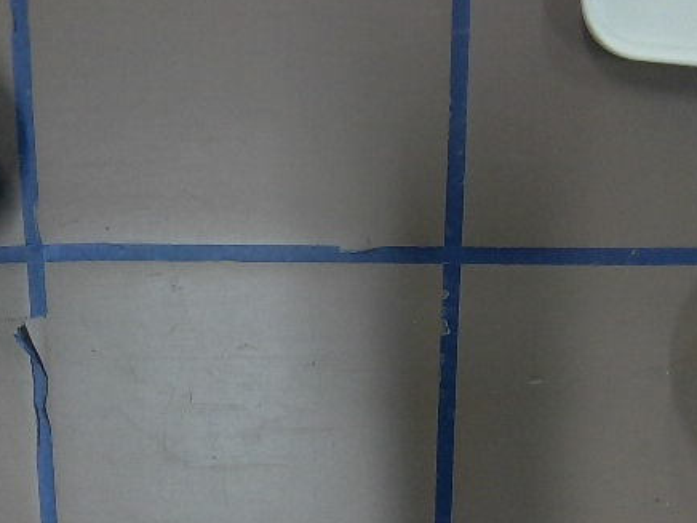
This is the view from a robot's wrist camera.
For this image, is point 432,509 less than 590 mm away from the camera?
yes
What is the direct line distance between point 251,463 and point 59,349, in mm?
132 mm
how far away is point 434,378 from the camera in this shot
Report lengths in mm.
432 mm
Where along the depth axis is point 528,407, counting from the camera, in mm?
434 mm
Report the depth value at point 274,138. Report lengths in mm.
417 mm
